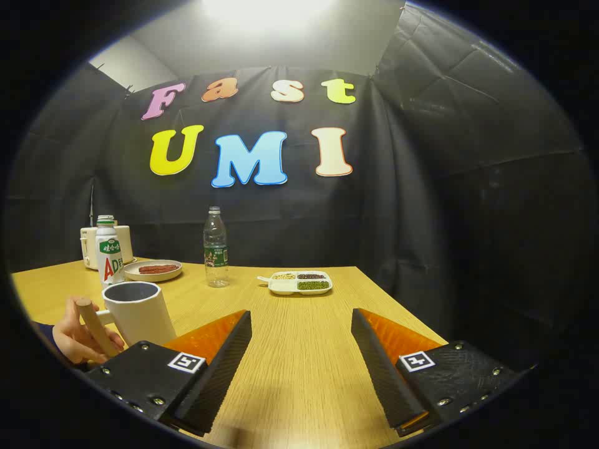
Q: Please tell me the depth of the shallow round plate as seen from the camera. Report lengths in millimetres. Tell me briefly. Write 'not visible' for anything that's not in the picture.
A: About 487 millimetres from the camera.
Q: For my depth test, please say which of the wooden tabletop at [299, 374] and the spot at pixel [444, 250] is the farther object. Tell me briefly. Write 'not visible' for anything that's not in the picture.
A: My answer is the spot at pixel [444, 250].
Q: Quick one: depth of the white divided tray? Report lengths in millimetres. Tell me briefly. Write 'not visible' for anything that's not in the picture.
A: Estimated at 475 millimetres.
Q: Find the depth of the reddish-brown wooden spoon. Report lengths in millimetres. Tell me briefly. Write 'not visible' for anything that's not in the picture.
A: not visible
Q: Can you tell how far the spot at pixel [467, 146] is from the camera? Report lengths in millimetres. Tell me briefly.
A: Somewhere near 421 millimetres.
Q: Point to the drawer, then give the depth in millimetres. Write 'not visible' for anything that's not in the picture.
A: not visible
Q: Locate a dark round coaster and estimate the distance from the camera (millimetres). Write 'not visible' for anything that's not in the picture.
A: not visible
